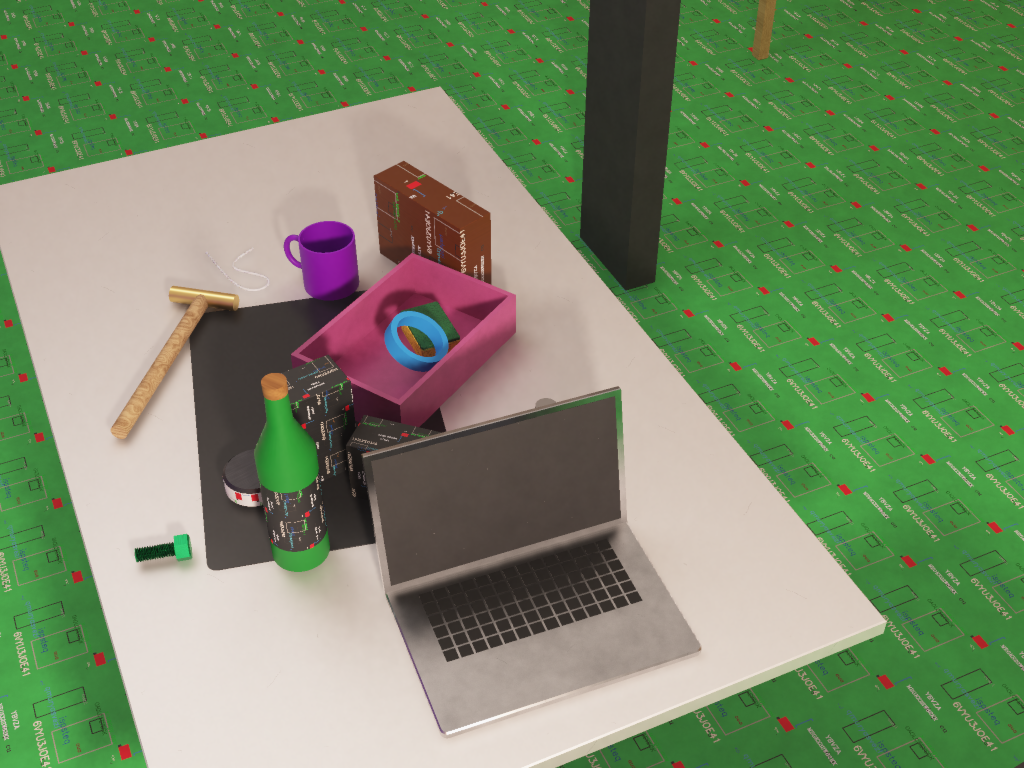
Camera-to-bolt at (167,550) range in feet? Return JSON. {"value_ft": 5.7}
How far does the mug at (323,267) sit from the box at (431,222) in feet? Return JSON. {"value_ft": 0.6}
Is it the case that the box at (431,222) lies farther from the camera than point (293,177)? Return JSON. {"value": false}
